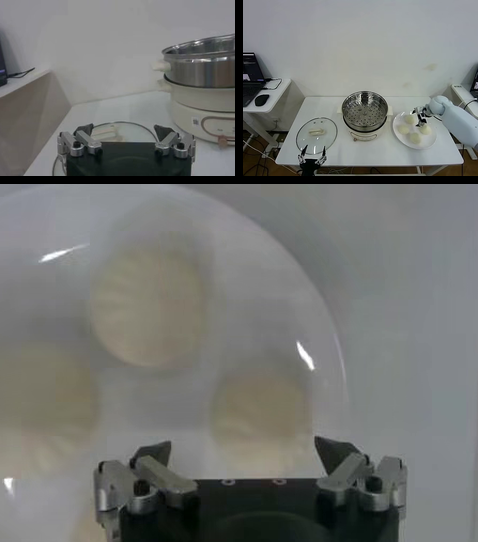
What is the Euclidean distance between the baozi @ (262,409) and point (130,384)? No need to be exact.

The distance is about 10 centimetres.

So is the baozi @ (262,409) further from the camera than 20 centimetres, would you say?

Yes.

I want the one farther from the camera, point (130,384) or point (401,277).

Farther: point (401,277)

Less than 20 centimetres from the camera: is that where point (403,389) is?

No.

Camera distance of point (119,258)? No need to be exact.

That's 23 centimetres.

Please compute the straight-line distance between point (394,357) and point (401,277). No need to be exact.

Straight line: 8 centimetres.

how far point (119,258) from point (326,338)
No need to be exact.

roughly 16 centimetres

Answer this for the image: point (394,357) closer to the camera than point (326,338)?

No.

